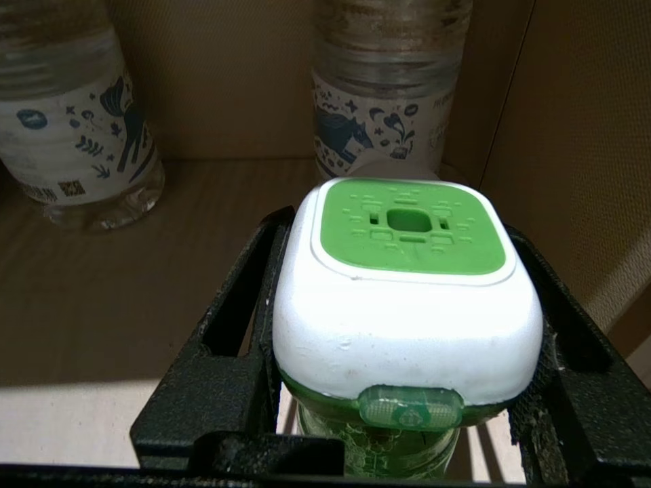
estimated depth of the point at (347, 366): 71 mm
measured depth of the point at (501, 341): 71 mm
the point at (548, 38) depth value: 174 mm
depth to the point at (106, 62): 196 mm
which farther the point at (400, 411) or the point at (568, 253): the point at (568, 253)
the point at (292, 158) depth value: 282 mm
d(the point at (501, 341), the point at (292, 158)): 228 mm
the point at (568, 253) / the point at (548, 38) distance: 88 mm
